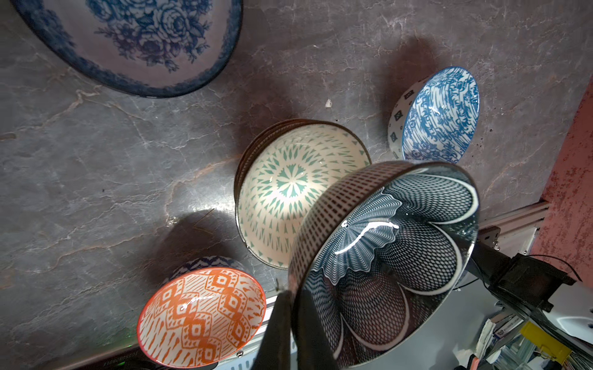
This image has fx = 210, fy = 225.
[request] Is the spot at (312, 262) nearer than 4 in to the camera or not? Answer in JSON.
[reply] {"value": true}
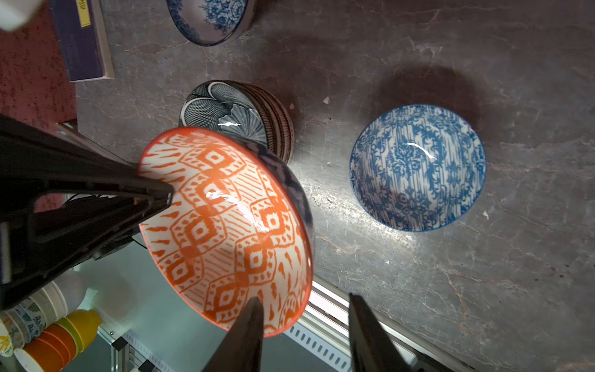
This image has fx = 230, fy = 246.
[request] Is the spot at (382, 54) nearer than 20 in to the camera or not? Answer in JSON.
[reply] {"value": true}
